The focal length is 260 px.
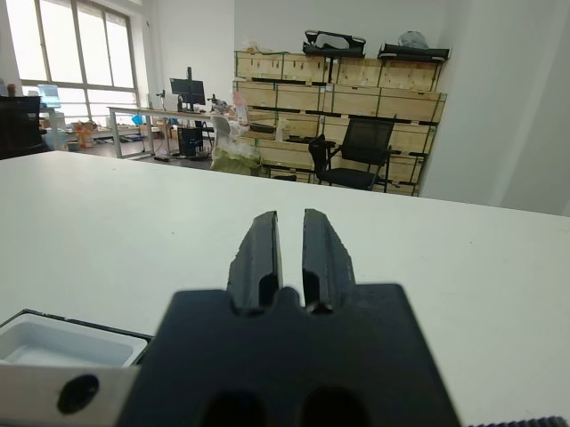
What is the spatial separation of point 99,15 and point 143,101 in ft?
3.99

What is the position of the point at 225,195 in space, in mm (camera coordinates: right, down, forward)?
(-138, -67, 533)

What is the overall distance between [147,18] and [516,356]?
534.7 cm

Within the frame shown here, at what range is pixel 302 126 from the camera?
2801mm

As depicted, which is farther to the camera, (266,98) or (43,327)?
(266,98)

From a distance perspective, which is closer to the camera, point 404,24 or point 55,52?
point 404,24

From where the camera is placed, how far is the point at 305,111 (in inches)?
109.00

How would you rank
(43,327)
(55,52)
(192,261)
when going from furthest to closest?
(55,52) → (192,261) → (43,327)

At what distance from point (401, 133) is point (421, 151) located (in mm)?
255

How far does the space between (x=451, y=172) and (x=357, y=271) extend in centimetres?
246.3

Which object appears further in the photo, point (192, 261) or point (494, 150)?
point (494, 150)

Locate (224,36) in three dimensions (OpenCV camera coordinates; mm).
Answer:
(-934, -2593, 3540)

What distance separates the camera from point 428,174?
2.44m

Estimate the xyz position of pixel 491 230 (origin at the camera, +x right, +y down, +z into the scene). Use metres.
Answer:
(0.343, 0.004, 0.458)

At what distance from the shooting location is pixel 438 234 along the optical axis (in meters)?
0.43

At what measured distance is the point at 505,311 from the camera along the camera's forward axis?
0.835ft

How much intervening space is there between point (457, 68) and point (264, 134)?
187.7 centimetres

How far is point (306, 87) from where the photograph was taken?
268.1cm

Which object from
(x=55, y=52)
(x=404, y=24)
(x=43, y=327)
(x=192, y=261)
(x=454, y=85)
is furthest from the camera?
(x=55, y=52)

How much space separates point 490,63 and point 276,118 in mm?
1918

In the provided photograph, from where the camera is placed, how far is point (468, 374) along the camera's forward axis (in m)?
0.19

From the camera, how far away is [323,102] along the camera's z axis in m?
2.65

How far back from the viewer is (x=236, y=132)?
9.592 ft
